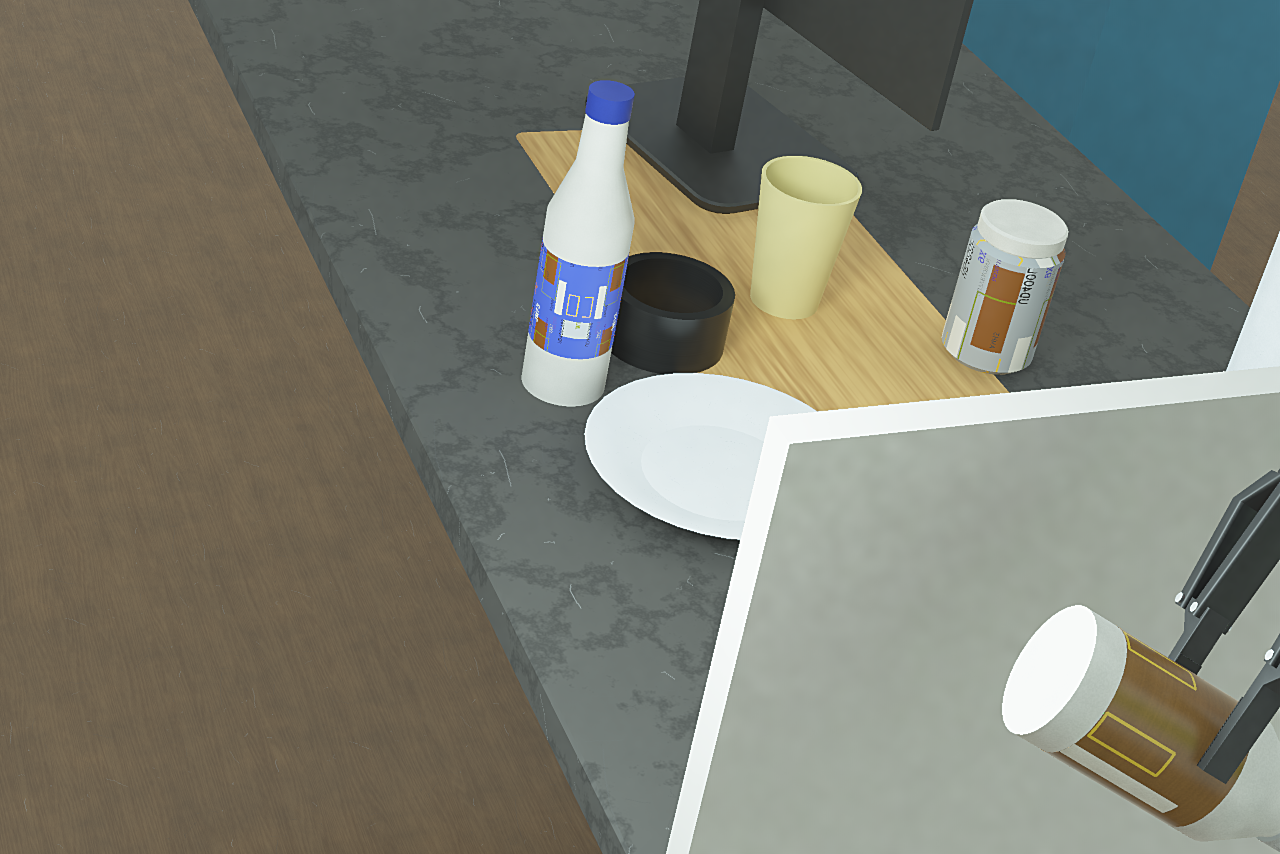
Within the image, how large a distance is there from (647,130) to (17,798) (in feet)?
3.13

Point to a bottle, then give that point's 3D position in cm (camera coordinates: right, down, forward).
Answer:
(583, 260), at (-3.8, -11.2, 139.2)

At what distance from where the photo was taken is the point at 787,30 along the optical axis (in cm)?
206.5

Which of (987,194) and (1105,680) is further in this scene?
(987,194)

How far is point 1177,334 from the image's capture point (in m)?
1.69

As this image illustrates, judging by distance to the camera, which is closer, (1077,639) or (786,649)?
(1077,639)

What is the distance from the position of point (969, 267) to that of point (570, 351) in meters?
0.33

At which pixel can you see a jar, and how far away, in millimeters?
(1005, 286), 1537 millimeters

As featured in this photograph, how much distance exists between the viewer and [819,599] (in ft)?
3.09

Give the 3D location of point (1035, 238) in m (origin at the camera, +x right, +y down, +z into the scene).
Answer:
(0.291, -0.138, 1.523)

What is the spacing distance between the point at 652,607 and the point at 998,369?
1.376 ft

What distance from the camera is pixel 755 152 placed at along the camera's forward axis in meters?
1.81

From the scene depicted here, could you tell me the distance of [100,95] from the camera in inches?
132.77

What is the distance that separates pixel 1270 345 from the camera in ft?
3.86

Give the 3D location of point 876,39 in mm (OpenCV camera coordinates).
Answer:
(185, -303, 1620)

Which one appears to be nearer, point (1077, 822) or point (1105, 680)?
point (1105, 680)

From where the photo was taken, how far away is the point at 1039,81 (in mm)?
2682

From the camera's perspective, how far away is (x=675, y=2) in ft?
6.82

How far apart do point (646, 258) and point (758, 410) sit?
0.16 m
